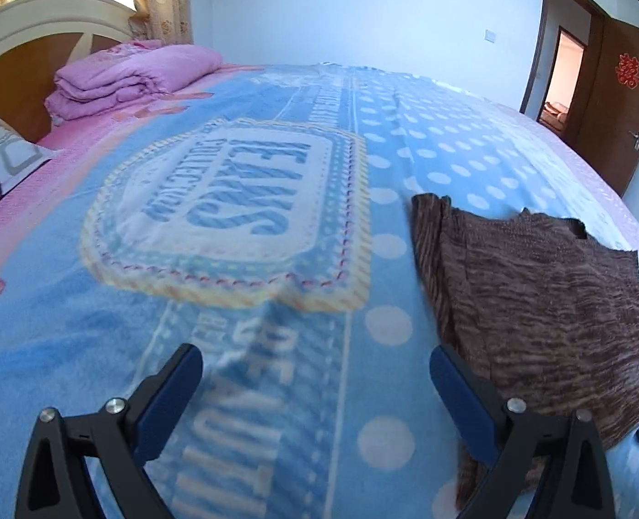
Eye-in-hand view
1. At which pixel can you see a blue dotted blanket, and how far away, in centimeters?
(239, 330), 16 cm
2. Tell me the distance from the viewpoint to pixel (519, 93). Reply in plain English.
Somewhere near 153 cm.
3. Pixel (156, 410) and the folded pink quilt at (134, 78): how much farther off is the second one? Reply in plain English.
Close to 44 cm.
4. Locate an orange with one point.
I can't spot any orange.
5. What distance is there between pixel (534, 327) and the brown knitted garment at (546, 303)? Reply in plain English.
Best guess: 4 cm.
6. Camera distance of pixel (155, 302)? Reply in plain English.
17 cm or so.
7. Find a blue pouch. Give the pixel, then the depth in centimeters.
There isn't a blue pouch in this view.
